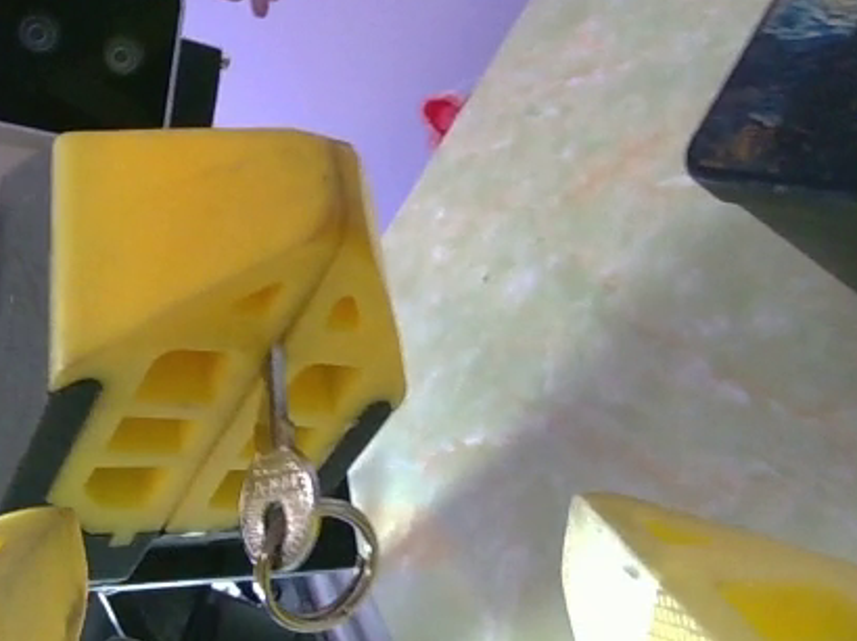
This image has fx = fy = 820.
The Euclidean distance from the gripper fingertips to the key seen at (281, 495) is 0.7 centimeters.
